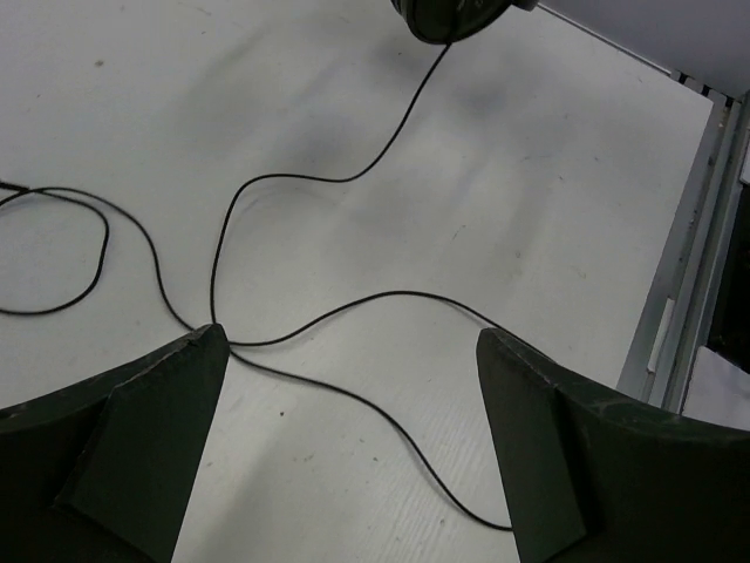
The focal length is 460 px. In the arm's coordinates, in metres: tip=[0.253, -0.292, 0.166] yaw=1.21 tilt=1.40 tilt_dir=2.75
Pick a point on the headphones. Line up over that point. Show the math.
Headphones: pixel (441, 22)
Going straight down, the gripper lands at: (314, 433)
Error right in the image: about 0.043 m
Error up in the image: about 0.177 m
Image right, in the arm's axes = (cos(yaw), sin(yaw)) = (cos(1.21), sin(1.21)) = (0.353, 0.936)
Image up, in the arm's axes = (-sin(yaw), cos(yaw)) = (-0.936, 0.353)
Move = error right * image right + error up * image up = 0.043 * (0.353, 0.936) + 0.177 * (-0.936, 0.353) = (-0.150, 0.103) m
Goal = tip + move = (0.253, -0.292) + (-0.150, 0.103) = (0.103, -0.189) m
Distance to move = sqrt((-0.150)^2 + 0.103^2) = 0.182 m
Lined up before moving (within 0.02 m)? 0.182 >= 0.02, so no
